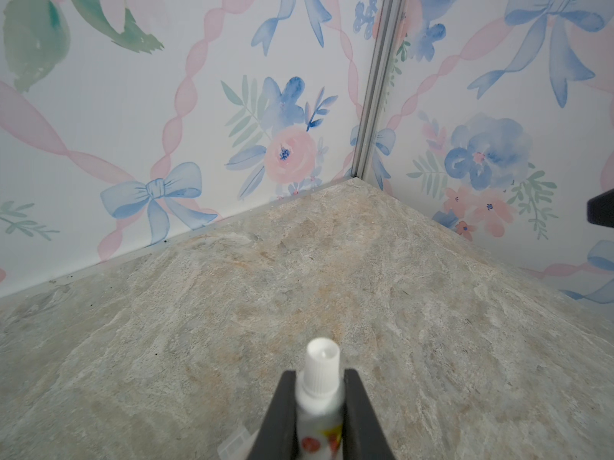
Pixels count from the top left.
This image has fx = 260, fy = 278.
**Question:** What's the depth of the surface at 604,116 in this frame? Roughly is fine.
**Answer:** Estimated at 14 inches.

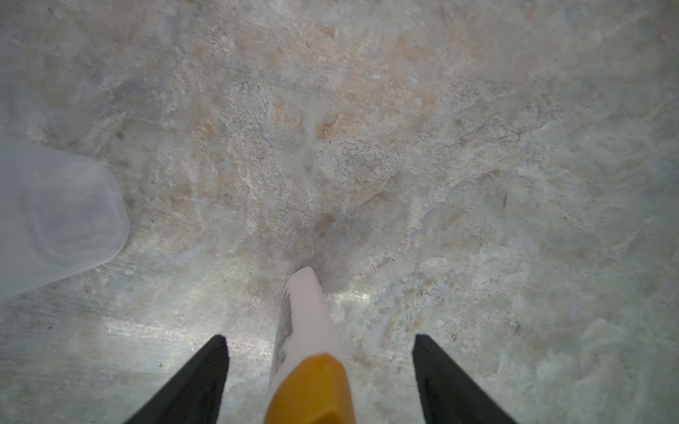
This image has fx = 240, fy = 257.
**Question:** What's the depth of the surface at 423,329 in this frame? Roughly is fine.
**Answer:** Estimated at 7 inches.

